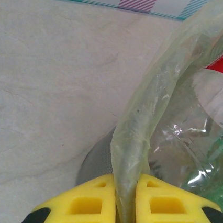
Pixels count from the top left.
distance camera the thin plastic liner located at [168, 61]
9.7 centimetres.

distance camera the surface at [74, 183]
34.0 centimetres.

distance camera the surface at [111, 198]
6.7 centimetres.

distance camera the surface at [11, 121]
34.0 centimetres.

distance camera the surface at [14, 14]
39.6 centimetres.

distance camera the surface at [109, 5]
49.2 centimetres.

